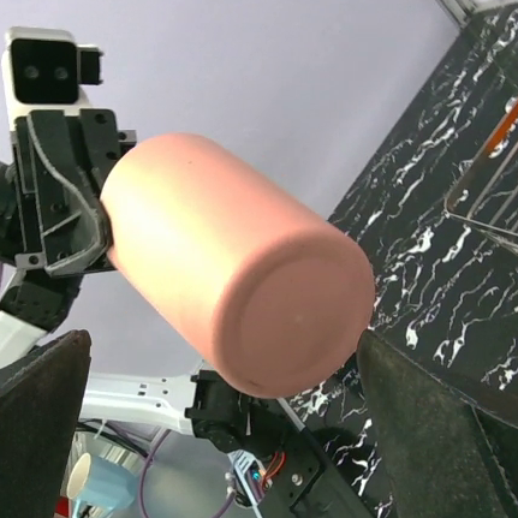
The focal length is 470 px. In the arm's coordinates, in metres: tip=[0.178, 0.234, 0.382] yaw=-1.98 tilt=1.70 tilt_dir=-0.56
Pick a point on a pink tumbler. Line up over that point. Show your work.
Pink tumbler: at (265, 287)
Where the gripper would land: (229, 343)
Error right in the image ≈ 0.019 m
Error up in the image ≈ 0.008 m
Image right, in the arm's axes = (cos(yaw), sin(yaw)) = (cos(-1.98), sin(-1.98)) = (-0.398, -0.917)
Image up, in the arm's axes = (-sin(yaw), cos(yaw)) = (0.917, -0.398)
Move = error right × image right + error up × image up = 0.019 × (-0.398, -0.917) + 0.008 × (0.917, -0.398) = (0.000, -0.021) m
New position = tip + move = (0.178, 0.234) + (0.000, -0.021) = (0.178, 0.213) m
Length of the move = √(0.000² + (-0.021)²) = 0.021 m
Already lined up (within 0.02 m)? 0.021 ≥ 0.02, so no
